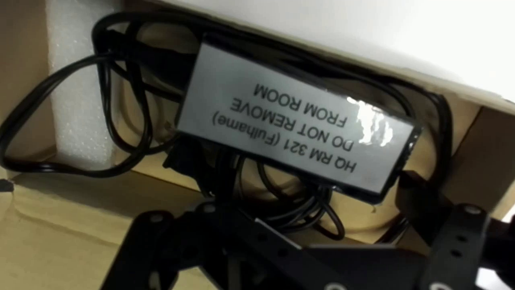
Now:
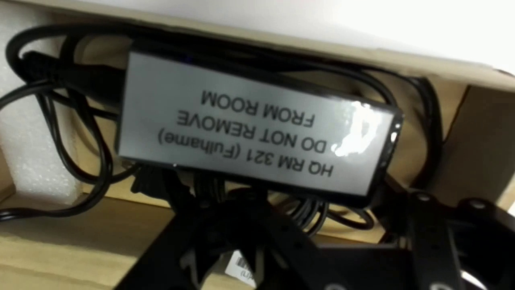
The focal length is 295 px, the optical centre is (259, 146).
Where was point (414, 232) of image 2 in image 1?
on the gripper
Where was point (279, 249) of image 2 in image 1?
on the gripper
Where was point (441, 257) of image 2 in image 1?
on the gripper
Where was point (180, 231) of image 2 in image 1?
on the gripper
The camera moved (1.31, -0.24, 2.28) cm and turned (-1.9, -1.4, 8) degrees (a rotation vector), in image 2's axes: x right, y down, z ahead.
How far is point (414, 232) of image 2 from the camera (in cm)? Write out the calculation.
Same point in image 1: it moves with the camera, so can't triangulate
Depth by eye ≈ 9.3 cm
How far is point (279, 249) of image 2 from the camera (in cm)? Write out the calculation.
Same point in image 1: it moves with the camera, so can't triangulate
Depth by eye ≈ 8.6 cm
